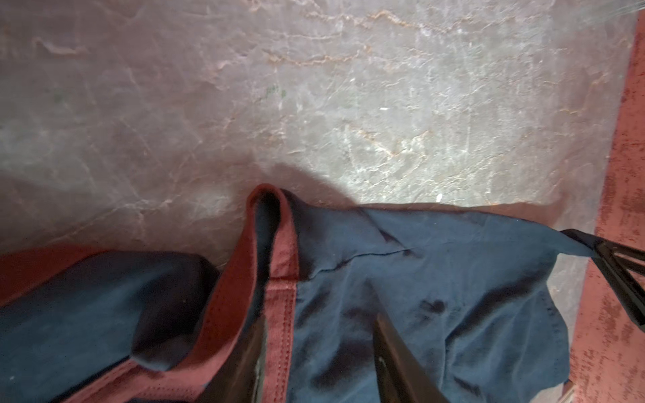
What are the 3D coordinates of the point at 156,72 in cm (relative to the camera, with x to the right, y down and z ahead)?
(-7.8, -5.6, 10.7)

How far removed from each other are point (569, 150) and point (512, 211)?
0.158m

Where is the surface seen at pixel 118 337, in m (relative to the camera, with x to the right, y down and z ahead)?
(-0.098, 0.063, 0.110)

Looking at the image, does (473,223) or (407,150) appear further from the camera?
(473,223)

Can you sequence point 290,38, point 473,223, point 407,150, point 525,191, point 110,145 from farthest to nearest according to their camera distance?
point 525,191 > point 473,223 > point 407,150 > point 290,38 > point 110,145

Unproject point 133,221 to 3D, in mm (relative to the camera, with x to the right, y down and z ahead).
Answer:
(-92, 10, 111)

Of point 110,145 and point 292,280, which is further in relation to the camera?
point 292,280

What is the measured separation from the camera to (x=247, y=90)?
0.126 m

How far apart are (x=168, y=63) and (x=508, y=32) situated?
29.9 cm

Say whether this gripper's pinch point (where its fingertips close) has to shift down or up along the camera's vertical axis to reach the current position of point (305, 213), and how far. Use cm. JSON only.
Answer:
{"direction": "up", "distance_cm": 4.2}

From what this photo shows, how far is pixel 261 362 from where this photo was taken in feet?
0.279

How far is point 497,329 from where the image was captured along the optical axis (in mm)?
284

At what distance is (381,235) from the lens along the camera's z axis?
7.12 inches

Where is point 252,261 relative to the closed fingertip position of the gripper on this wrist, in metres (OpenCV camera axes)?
(-0.039, -0.018, 0.032)

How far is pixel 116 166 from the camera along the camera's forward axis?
0.105 metres

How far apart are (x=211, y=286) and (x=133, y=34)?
12.2cm

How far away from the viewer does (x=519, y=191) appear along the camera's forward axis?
27.8 cm

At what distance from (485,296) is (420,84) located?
9.74 inches

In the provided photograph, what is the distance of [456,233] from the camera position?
0.227 m

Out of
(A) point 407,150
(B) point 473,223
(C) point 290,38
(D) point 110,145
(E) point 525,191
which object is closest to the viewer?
(D) point 110,145

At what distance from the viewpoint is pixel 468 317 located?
10.34 inches

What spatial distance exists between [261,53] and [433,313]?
257mm

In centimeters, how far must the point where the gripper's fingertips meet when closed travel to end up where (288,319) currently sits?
5.0

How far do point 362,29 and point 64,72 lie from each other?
15.8cm

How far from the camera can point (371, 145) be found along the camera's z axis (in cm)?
16.9

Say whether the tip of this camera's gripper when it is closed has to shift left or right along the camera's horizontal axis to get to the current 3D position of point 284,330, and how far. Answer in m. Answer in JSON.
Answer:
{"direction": "left", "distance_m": 0.022}

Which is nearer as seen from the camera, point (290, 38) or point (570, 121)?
point (290, 38)
